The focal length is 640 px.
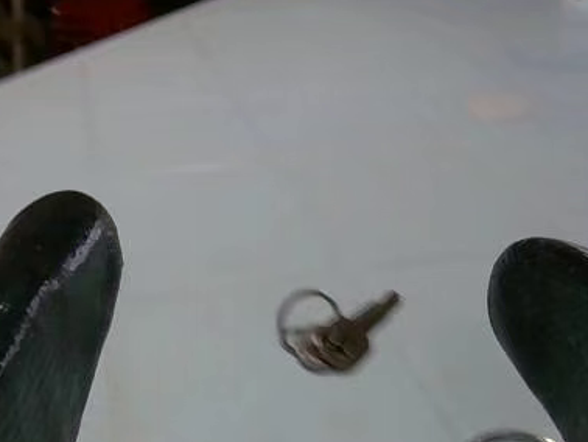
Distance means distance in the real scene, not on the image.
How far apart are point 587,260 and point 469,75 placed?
0.449 m

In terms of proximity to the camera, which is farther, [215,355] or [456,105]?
[456,105]

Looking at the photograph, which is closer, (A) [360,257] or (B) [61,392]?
(B) [61,392]

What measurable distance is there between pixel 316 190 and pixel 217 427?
0.553ft

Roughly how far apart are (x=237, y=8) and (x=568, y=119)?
0.497 m

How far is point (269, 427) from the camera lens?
0.740 feet

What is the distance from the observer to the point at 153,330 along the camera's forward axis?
0.881ft

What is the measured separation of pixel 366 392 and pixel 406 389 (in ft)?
0.049

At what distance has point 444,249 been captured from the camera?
310mm

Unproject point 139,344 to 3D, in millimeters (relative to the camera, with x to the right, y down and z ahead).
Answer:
(-64, 51, 262)

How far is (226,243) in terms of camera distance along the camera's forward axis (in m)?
0.320

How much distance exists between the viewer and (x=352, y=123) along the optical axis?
1.439ft

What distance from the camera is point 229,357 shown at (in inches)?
10.01

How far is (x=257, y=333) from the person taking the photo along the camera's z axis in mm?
265

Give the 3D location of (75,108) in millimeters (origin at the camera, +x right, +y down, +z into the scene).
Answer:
(-169, -87, 484)

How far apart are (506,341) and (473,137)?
12.90 inches

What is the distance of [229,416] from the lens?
0.755 ft

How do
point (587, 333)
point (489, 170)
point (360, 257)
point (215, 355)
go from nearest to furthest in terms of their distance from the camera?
point (587, 333)
point (215, 355)
point (360, 257)
point (489, 170)

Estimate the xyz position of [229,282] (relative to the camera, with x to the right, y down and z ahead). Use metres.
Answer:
(-0.030, 0.028, 0.294)

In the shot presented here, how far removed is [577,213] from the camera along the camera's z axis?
33.6 centimetres

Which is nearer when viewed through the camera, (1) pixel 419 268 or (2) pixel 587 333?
(2) pixel 587 333

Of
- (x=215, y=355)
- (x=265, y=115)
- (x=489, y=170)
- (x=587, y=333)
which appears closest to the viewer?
(x=587, y=333)

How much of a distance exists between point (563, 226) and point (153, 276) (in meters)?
0.205
